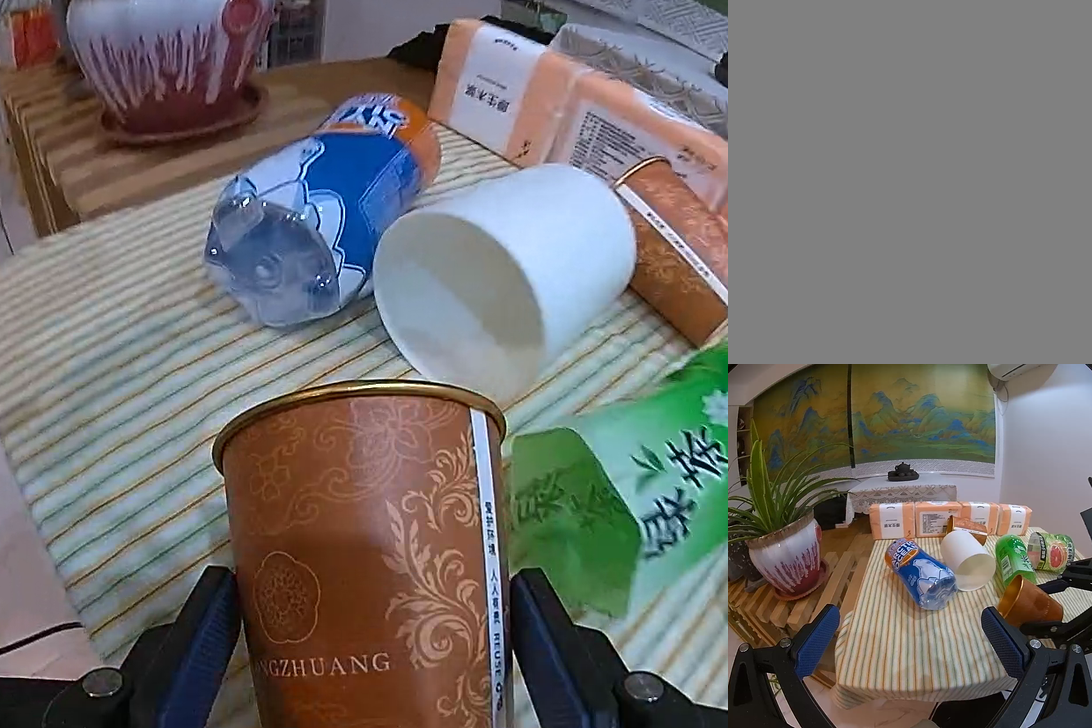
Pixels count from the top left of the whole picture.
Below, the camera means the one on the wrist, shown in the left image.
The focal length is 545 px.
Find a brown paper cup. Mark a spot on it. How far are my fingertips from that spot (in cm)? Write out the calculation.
Where the fingertips would meet: pixel (376, 584), depth ~ 12.9 cm
Brown paper cup: pixel (370, 584), depth ~ 9.3 cm
Forward = object depth - fingertip depth = 9.3 - 12.9 = -3.6 cm
Right of the fingertips ~ -0.1 cm
Down from the fingertips ~ -1.1 cm
Total distance = sqrt(forward**2 + right**2 + down**2) = sqrt((-3.6)**2 + (-0.1)**2 + (-1.1)**2) = 3.8 cm
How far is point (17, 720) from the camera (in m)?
0.065
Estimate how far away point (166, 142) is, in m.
0.358
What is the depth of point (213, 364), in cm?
20.5
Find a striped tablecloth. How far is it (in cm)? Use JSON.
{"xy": [159, 390], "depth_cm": 19.6}
